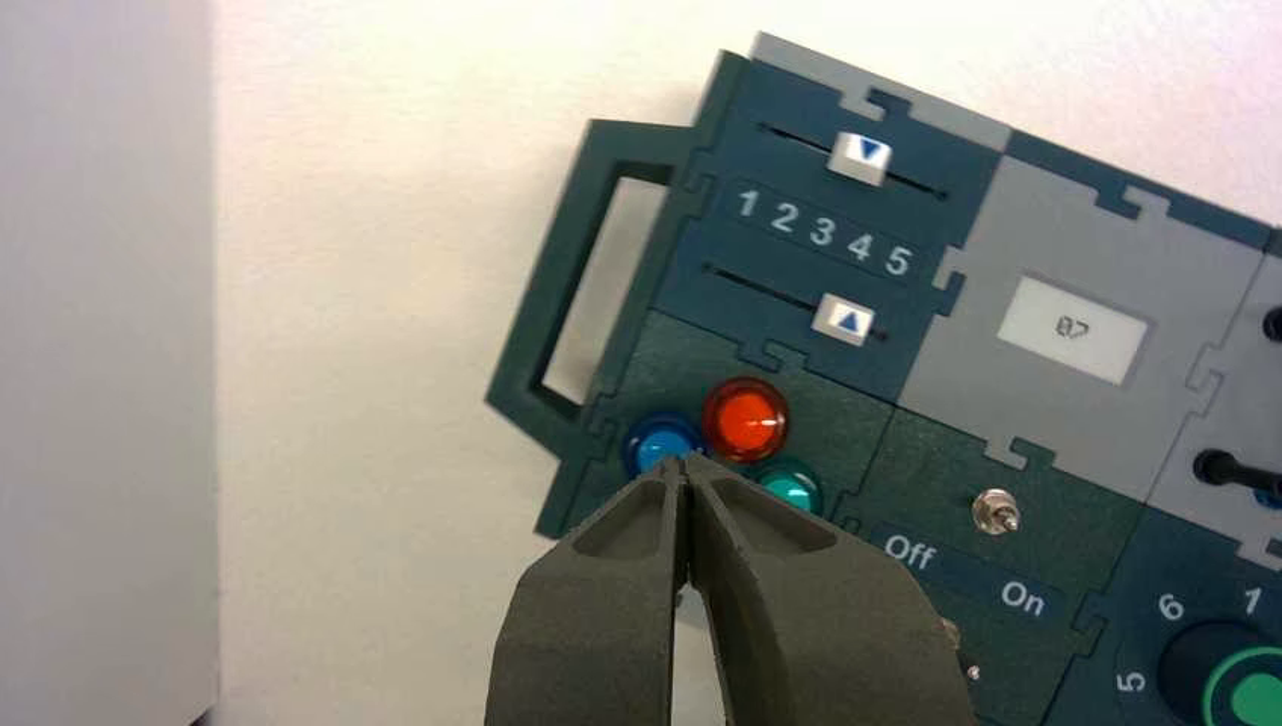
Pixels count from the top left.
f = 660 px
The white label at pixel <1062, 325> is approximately 0.9 inches in width.
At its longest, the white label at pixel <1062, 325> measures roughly 1.8 inches.
